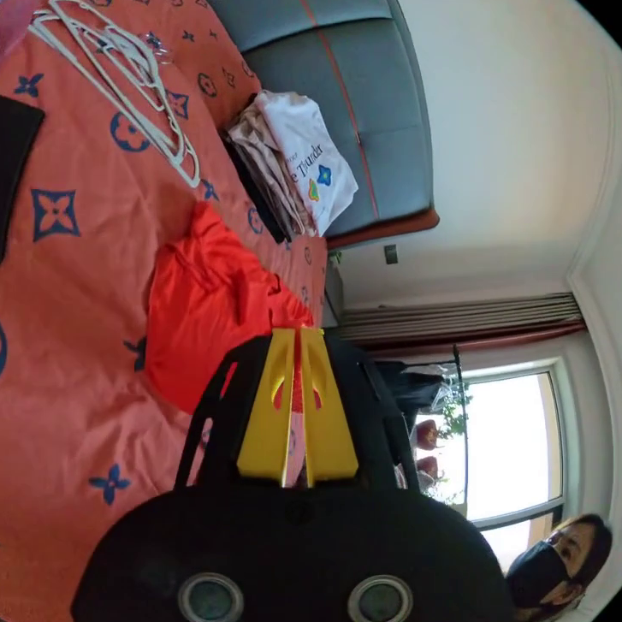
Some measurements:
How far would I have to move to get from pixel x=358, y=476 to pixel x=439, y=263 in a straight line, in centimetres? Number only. 195.5
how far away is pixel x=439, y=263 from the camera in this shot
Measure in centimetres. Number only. 170.4
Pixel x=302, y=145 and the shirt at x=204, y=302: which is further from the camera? pixel x=302, y=145
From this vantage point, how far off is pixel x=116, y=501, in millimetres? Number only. 147
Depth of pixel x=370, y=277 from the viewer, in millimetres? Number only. 1851
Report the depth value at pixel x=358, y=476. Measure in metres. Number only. 0.059
